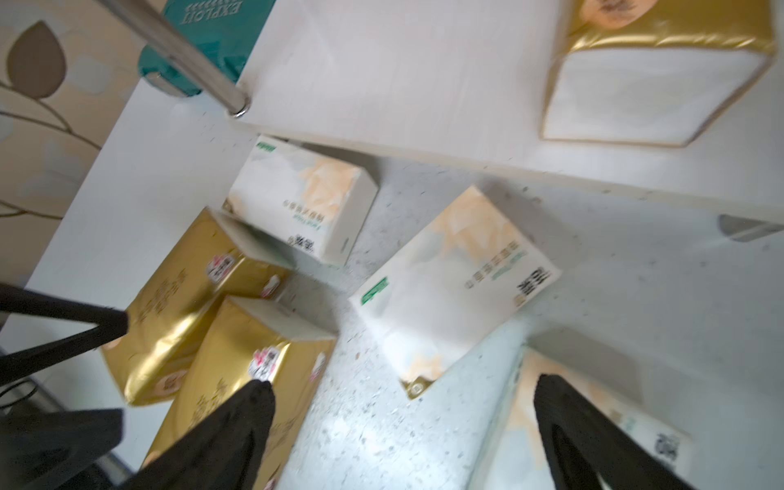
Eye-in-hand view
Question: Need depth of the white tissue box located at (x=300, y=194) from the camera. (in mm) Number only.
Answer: 261

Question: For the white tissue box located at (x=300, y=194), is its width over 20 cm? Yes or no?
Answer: no

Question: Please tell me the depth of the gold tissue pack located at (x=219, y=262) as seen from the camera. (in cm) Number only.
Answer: 24.5

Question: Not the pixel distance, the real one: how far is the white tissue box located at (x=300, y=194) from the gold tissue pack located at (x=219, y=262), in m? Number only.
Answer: 0.091

